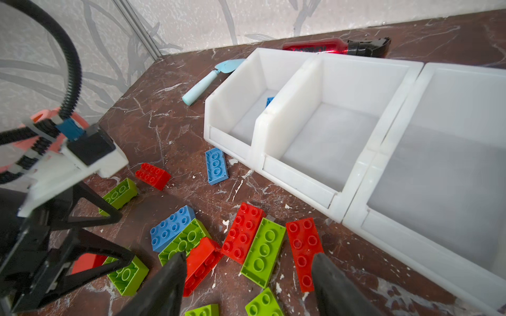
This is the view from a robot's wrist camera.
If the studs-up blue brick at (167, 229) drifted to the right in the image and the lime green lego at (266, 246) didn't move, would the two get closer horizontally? yes
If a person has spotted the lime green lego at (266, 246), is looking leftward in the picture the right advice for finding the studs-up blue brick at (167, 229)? yes
